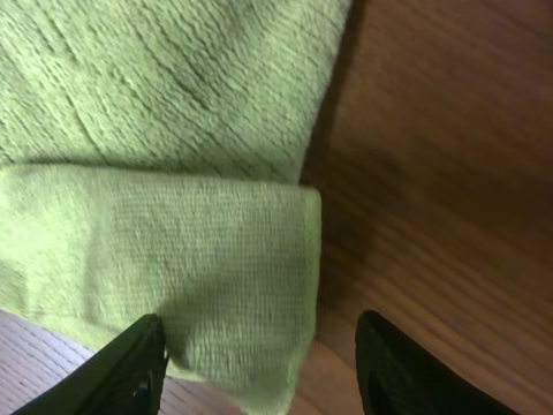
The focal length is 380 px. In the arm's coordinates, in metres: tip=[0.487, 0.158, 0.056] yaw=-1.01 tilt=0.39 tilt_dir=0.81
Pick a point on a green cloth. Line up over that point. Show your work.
Green cloth: at (138, 103)
Going straight down, the gripper lands at: (270, 279)
Offset right in the picture ≈ -0.054 m
Offset up in the picture ≈ 0.074 m
Picture right, in the arm's axes = (cos(yaw), sin(yaw)) = (cos(-1.01), sin(-1.01)) = (0.532, -0.847)
Picture up, in the arm's axes = (-sin(yaw), cos(yaw)) = (0.847, 0.532)
Move = offset right · picture right + offset up · picture up = -0.054 · (0.532, -0.847) + 0.074 · (0.847, 0.532) = (0.034, 0.085) m
Goal = tip + move = (0.487, 0.158) + (0.034, 0.085) = (0.521, 0.243) m
Distance to move = √(0.034² + 0.085²) = 0.092 m
Lined up before moving (within 0.02 m)? 0.092 ≥ 0.02, so no
